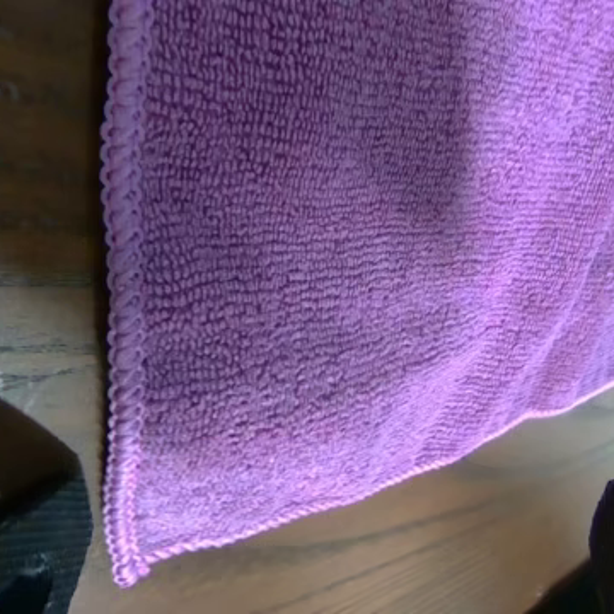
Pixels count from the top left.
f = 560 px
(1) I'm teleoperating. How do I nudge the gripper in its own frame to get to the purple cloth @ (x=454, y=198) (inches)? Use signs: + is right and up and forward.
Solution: 1.0, 1.6, 1.8
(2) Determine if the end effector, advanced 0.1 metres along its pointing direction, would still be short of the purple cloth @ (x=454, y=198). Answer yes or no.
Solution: No
